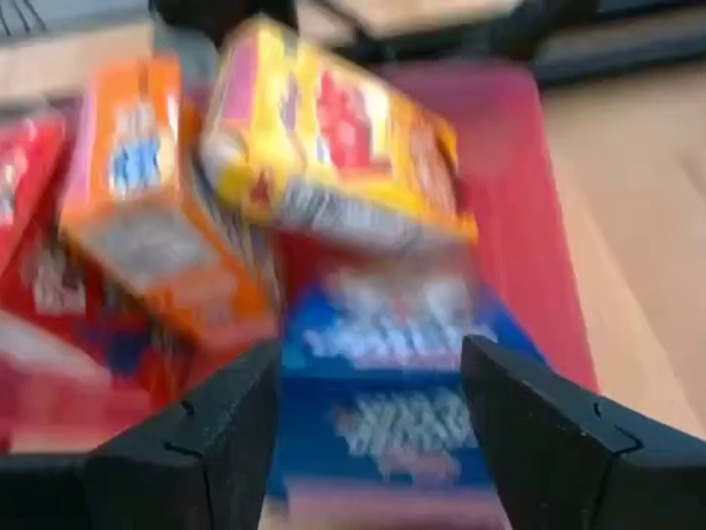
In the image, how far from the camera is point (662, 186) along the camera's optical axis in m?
0.273

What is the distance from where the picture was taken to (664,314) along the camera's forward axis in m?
0.236

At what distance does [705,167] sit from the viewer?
0.908 feet

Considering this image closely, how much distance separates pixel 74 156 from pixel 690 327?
269 mm

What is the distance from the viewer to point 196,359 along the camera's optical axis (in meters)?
0.216

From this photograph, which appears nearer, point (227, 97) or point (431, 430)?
point (431, 430)

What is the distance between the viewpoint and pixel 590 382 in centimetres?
21.8

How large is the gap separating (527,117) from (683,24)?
0.169 metres

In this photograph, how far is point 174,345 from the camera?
0.206 m

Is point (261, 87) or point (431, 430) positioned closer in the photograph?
point (431, 430)

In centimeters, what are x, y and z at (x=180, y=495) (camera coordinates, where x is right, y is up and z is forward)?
(-1.9, -2.6, 5.1)

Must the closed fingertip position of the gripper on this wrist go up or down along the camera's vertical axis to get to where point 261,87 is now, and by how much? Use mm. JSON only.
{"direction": "up", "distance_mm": 80}

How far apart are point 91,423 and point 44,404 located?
0.071ft

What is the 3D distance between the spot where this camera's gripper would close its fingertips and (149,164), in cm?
8.6

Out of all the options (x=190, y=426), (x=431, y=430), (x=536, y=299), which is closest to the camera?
(x=190, y=426)

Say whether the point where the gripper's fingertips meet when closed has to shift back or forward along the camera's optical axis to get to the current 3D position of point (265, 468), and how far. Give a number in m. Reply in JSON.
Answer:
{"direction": "back", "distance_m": 0.020}

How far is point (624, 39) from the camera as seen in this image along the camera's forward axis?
310mm

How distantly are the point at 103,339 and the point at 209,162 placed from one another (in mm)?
84

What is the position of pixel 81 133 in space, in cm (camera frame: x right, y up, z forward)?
(-8.8, 4.3, 14.9)

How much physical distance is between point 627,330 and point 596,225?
0.060 m

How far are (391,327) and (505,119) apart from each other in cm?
15.8

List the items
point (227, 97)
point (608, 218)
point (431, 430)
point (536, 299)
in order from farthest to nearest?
1. point (608, 218)
2. point (536, 299)
3. point (227, 97)
4. point (431, 430)

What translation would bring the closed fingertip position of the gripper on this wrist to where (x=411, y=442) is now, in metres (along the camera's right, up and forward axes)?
(0.011, -0.024, 0.009)

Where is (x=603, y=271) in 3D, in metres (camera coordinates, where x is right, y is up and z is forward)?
(0.127, -0.003, 0.250)

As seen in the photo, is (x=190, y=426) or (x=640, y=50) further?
(x=640, y=50)

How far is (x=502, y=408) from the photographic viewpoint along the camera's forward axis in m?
0.087

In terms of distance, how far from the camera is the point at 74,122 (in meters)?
0.156
